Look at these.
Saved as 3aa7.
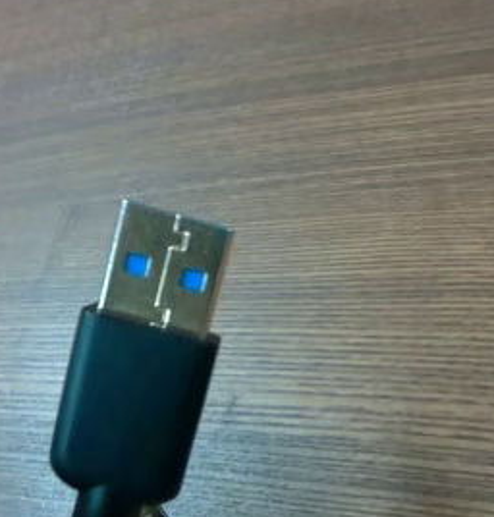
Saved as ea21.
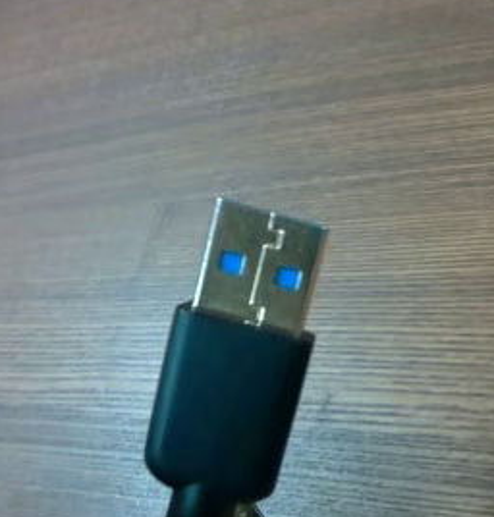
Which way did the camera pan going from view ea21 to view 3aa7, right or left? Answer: Right.
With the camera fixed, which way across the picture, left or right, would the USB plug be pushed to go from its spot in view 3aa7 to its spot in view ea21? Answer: Right.
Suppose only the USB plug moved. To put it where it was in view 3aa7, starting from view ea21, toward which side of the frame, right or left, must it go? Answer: Left.
